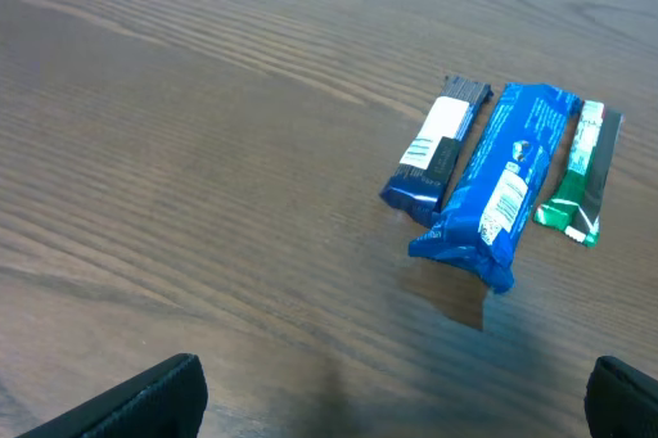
(1) Is the gripper currently to the right of the small red-green stick wrapper @ 557,211, so that it must move left? Reply YES or NO.
Solution: NO
(2) Please find the distance between the blue packet @ 471,239 and the gripper's fingertips. In millimeters, please.
Solution: roughly 122 millimetres
(3) What forward advance puts the fingertips level with the small red-green stick wrapper @ 557,211, in millimeters?
Solution: roughly 162 millimetres
